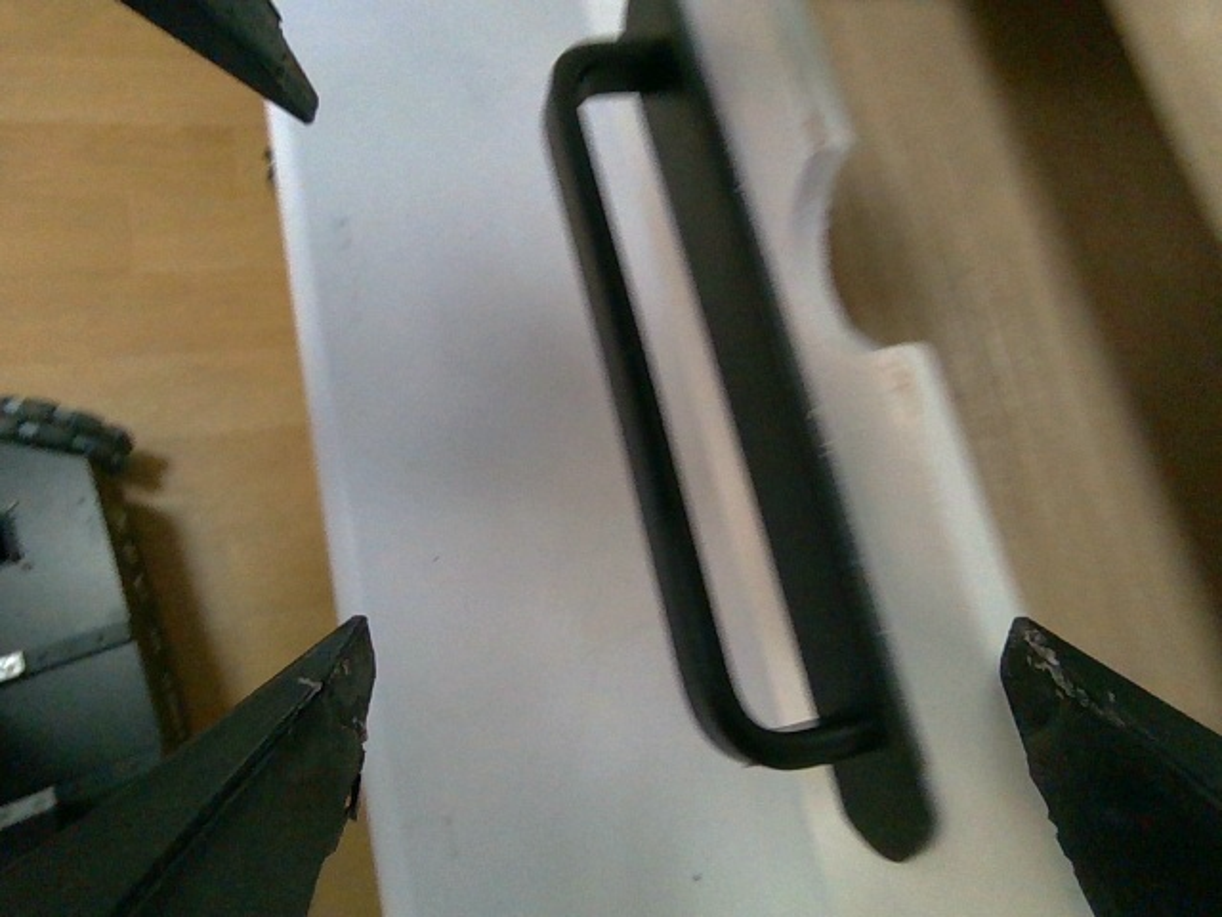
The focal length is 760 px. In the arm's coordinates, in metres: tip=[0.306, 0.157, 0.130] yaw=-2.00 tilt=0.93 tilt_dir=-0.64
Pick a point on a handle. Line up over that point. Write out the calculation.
Handle: at (860, 734)
Going straight down, the gripper lands at: (476, 721)
Offset right in the image: about 0.052 m
Offset up in the image: about -0.009 m
Image right, in the arm's axes = (cos(yaw), sin(yaw)) = (cos(-2.00), sin(-2.00)) = (-0.416, -0.909)
Image up, in the arm's axes = (-sin(yaw), cos(yaw)) = (0.909, -0.416)
Move = offset right * image right + offset up * image up = 0.052 * (-0.416, -0.909) + (-0.009) * (0.909, -0.416) = (-0.030, -0.044) m
Target = tip + move = (0.306, 0.157) + (-0.030, -0.044) = (0.276, 0.113) m
Length of the move = sqrt((-0.030)^2 + (-0.044)^2) = 0.053 m
Lined up to begin with (within 0.02 m)? 0.053 >= 0.02, so no
